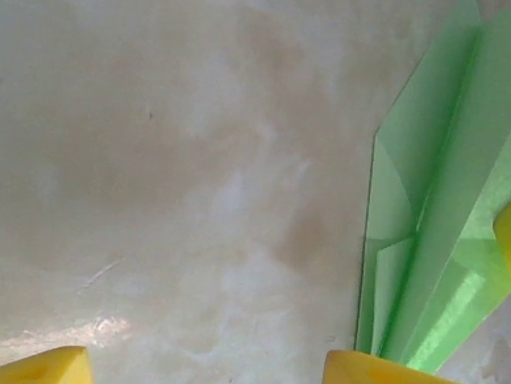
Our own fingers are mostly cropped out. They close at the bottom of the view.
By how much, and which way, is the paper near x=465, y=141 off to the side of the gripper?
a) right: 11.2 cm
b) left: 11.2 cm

a) right: 11.2 cm

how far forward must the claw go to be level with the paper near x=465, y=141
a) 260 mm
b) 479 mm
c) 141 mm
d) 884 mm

c) 141 mm

